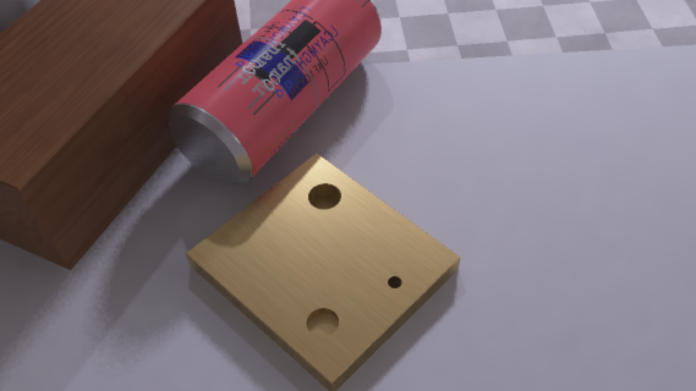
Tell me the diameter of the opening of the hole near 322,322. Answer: 1.5 cm.
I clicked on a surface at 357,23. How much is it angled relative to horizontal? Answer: 57°.
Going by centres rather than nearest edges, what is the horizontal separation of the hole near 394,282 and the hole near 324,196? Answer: 6.3 cm.
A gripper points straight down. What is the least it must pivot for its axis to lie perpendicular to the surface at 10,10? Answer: 90°.
